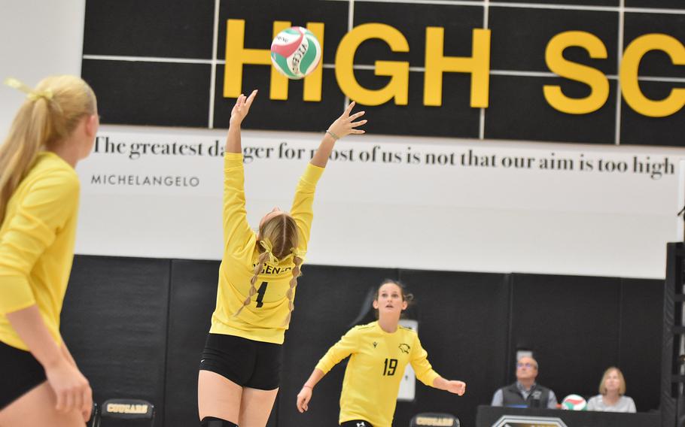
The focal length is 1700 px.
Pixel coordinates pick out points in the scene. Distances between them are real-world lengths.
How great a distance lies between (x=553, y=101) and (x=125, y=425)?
589 cm

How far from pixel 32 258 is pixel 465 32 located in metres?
14.9

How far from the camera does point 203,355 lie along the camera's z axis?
873 centimetres

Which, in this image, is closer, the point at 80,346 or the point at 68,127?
the point at 68,127

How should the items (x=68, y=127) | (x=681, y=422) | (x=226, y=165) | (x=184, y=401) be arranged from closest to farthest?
(x=68, y=127) → (x=226, y=165) → (x=681, y=422) → (x=184, y=401)

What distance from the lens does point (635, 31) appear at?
18.8 m

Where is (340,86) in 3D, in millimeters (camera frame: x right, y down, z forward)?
(-21, -1387, 18562)

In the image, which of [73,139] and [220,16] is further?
[220,16]

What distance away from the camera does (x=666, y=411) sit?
12016 millimetres

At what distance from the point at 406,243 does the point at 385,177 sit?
0.77 meters

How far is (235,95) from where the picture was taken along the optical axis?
60.9 ft

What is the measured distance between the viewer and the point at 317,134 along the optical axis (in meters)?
18.6

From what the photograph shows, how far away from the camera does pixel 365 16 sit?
738 inches

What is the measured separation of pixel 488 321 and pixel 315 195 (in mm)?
2306

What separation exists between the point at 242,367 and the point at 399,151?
33.5ft

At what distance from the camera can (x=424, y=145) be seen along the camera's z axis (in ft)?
61.2

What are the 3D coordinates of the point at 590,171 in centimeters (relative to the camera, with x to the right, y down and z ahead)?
(272, -47, 1861)

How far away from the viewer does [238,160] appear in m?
8.49

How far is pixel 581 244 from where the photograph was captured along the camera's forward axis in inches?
732

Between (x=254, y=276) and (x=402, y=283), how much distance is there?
945 centimetres

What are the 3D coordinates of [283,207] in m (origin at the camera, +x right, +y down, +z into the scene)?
(-0.65, -0.07, 18.61)

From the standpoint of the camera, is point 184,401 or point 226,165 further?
point 184,401

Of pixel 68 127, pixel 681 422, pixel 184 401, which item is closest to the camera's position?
pixel 68 127
